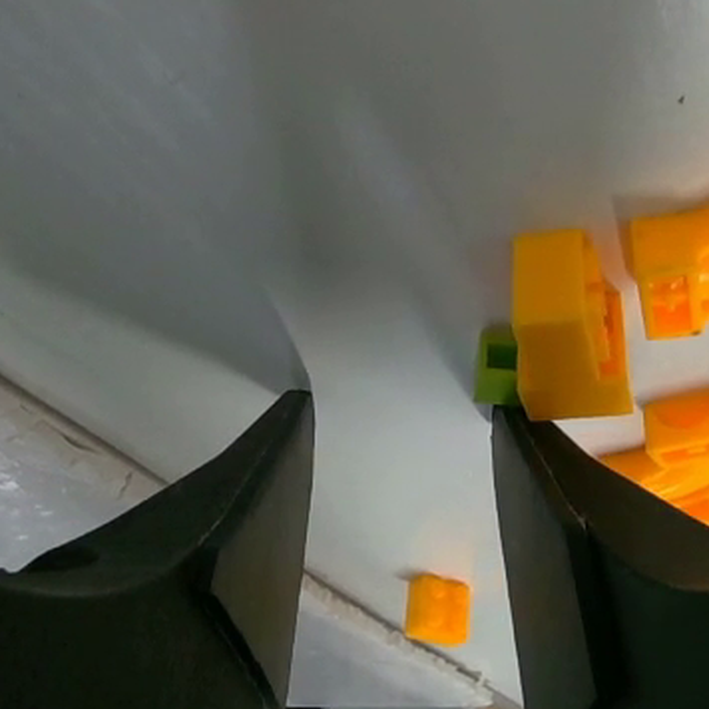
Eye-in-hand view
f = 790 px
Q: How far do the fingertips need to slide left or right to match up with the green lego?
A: 16mm to the right.
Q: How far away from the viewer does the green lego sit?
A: 131mm.
